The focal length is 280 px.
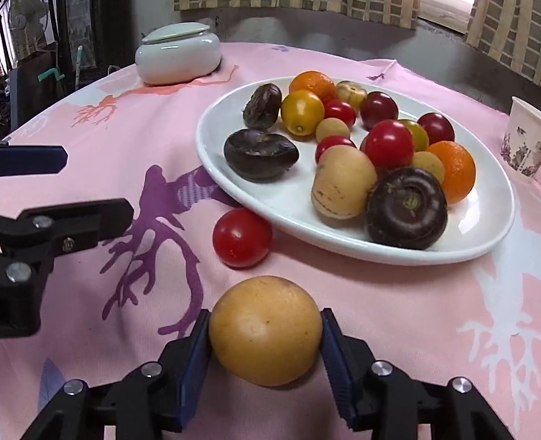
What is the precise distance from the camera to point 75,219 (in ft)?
0.28

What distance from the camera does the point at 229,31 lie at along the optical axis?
0.94 m

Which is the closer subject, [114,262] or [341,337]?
[341,337]

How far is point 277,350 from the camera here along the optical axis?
0.296ft

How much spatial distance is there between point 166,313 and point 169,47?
37.1cm

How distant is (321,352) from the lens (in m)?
0.10

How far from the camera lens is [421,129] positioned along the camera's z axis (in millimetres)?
182

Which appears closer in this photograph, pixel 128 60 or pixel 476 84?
pixel 476 84

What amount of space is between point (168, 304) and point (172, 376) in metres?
0.06

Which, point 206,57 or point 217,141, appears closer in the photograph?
point 217,141

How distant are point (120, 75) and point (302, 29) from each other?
703mm

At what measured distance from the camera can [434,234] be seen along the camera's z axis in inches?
4.33

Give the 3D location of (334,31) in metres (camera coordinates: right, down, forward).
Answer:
(0.219, -0.657, 0.783)

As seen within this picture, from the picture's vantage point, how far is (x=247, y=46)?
50.0 centimetres

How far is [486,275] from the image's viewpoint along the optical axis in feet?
0.45

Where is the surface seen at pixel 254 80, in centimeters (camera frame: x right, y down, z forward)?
(-2.0, -18.1, 33.0)

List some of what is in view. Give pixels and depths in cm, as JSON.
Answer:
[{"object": "white plate", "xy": [493, 203], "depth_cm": 15.9}, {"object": "red tomato", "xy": [241, 238], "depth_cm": 13.4}, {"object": "round yellow fruit", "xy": [265, 330], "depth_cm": 9.2}]

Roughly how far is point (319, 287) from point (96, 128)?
30.1cm
